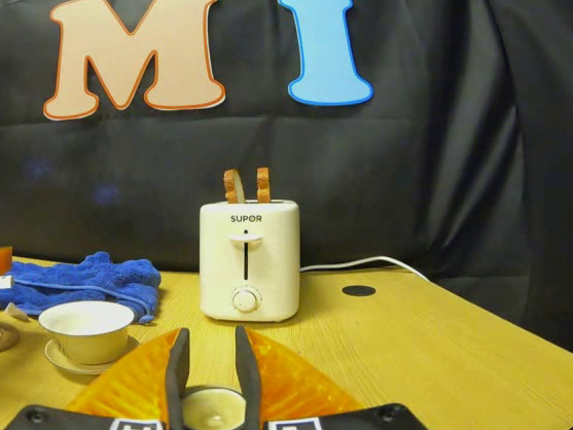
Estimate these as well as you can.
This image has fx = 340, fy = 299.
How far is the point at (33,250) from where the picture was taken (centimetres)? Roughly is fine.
59 cm
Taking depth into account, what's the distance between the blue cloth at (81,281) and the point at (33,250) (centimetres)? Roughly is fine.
38 cm
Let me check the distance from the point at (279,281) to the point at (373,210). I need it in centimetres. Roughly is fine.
31 cm
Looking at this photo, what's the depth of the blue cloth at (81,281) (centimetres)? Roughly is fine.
37 cm
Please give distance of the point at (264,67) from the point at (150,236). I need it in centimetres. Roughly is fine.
45 cm
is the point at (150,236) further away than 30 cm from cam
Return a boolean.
True
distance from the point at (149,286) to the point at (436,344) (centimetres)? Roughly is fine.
40 cm
